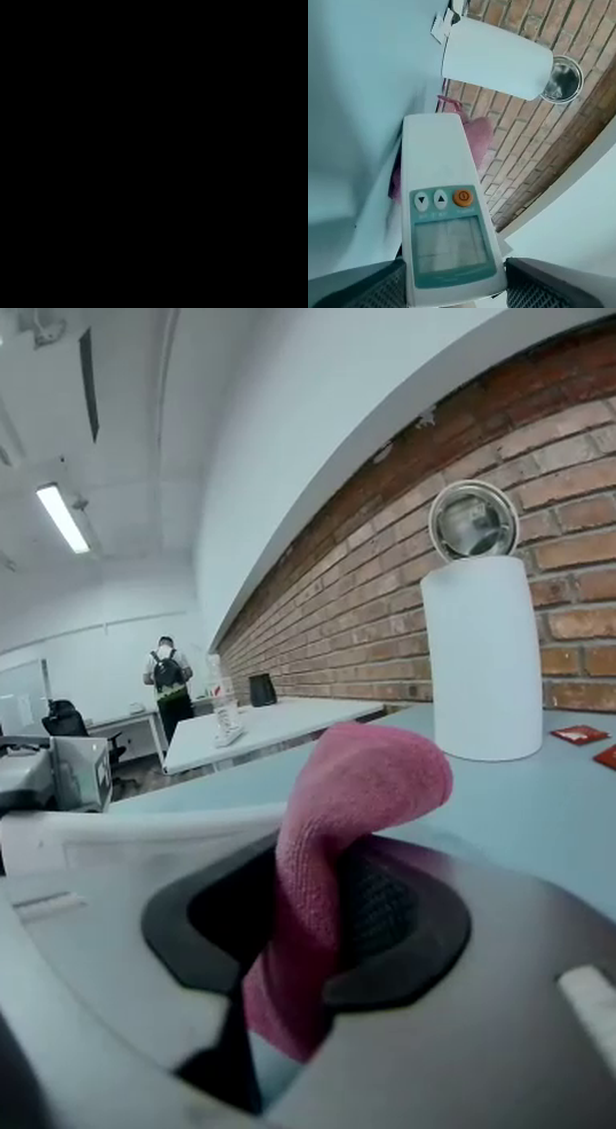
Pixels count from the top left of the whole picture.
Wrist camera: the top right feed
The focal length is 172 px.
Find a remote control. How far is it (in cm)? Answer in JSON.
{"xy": [445, 221], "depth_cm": 10.0}
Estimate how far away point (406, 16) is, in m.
0.098
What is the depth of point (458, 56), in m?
0.300
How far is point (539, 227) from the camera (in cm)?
105.1
